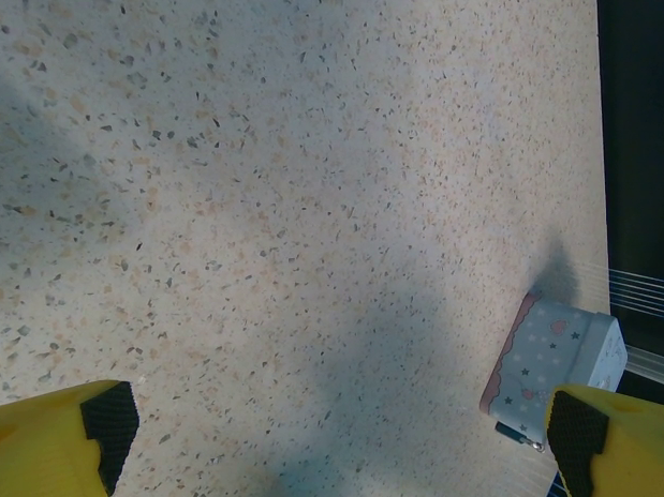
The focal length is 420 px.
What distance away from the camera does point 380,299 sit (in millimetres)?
240

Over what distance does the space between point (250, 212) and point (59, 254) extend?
67 millimetres

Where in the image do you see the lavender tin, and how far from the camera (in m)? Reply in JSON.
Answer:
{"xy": [552, 362], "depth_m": 0.366}

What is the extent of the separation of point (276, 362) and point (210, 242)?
0.229 ft

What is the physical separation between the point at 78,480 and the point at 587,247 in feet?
1.920

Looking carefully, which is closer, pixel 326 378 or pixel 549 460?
pixel 326 378

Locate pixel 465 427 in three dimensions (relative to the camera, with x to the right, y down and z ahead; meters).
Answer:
(0.121, 0.164, 0.378)

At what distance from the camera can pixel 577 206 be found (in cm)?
45.7

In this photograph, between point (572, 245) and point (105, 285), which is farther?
point (572, 245)

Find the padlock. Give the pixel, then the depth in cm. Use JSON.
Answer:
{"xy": [521, 428], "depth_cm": 36.3}

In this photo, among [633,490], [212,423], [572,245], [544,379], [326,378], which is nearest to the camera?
[633,490]

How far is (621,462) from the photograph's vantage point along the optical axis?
0.070 metres

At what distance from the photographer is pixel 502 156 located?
303 millimetres

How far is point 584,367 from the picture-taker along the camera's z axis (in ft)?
1.148

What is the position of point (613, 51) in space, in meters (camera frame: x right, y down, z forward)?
(0.282, -0.198, 0.416)

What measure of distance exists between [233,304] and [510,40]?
0.810 ft

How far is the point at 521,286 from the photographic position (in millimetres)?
394

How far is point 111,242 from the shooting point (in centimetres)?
13.1

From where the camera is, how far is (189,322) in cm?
15.8
